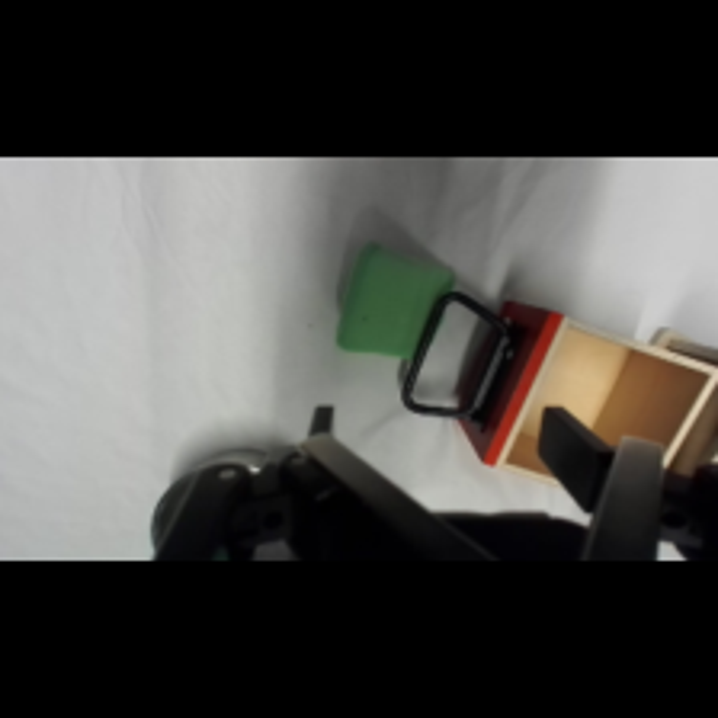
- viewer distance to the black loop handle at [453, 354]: 35.1 cm
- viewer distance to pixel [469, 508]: 39.7 cm
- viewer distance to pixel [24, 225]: 30.4 cm
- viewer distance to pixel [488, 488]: 39.2 cm
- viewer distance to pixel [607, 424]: 34.8 cm
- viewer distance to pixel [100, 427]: 35.1 cm
